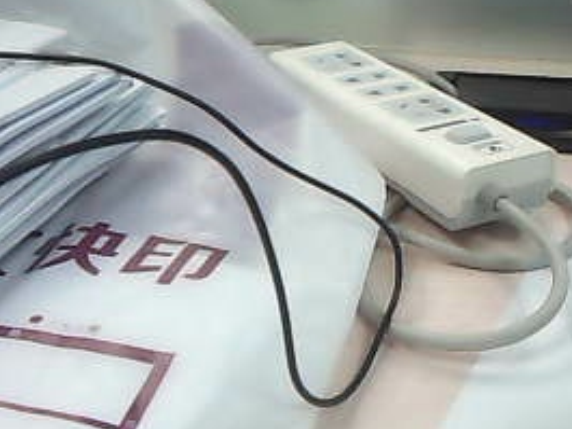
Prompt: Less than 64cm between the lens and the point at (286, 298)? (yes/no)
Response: yes

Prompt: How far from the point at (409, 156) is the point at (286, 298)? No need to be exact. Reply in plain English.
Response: Measured point to point, the point at (286, 298) and the point at (409, 156) are 12cm apart.

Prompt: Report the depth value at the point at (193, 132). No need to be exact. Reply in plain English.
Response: In this image, the depth of the point at (193, 132) is roughly 46cm.

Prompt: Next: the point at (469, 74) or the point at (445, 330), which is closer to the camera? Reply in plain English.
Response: Comparing the point at (469, 74) and the point at (445, 330), the smaller distance from the camera belongs to the point at (445, 330).

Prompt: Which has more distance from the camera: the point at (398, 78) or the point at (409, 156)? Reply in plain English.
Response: Of the point at (409, 156) and the point at (398, 78), the one farther from the camera is the point at (398, 78).

